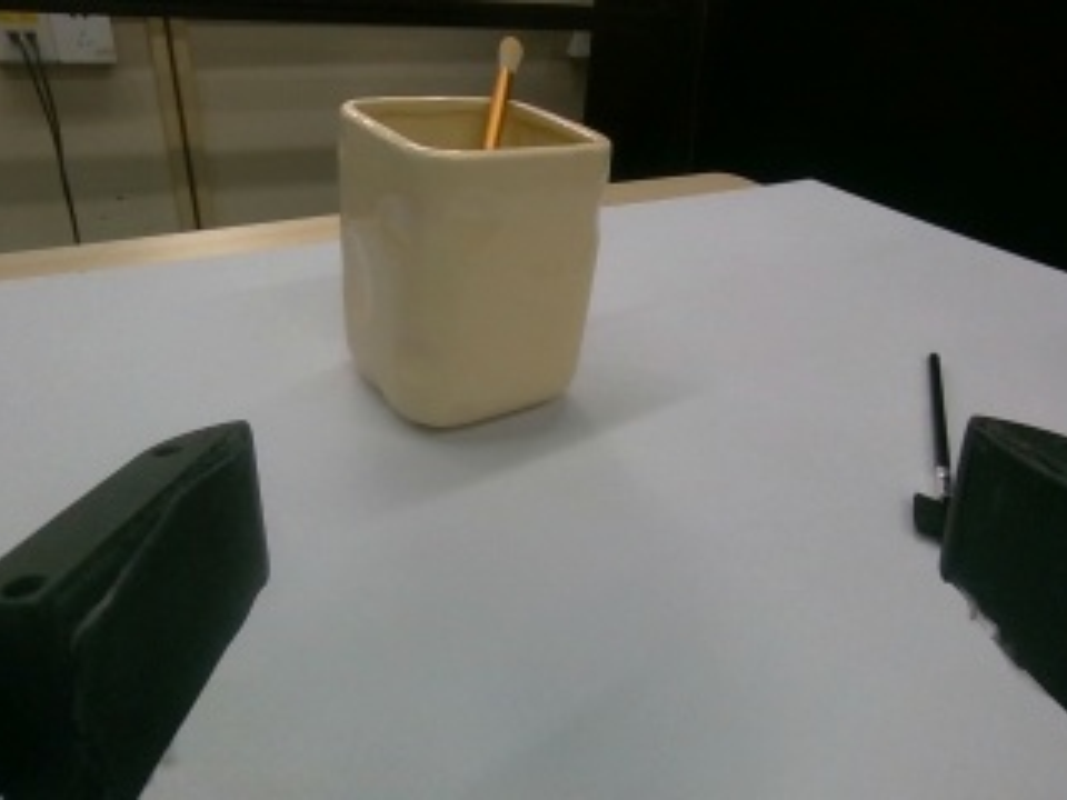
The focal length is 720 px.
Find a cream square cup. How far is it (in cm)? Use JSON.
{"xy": [468, 221], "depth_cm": 23.3}
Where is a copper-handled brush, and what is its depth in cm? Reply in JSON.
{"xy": [511, 51], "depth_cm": 29.5}
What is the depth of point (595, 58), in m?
1.34
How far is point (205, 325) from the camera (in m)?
0.34
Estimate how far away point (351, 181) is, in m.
0.26
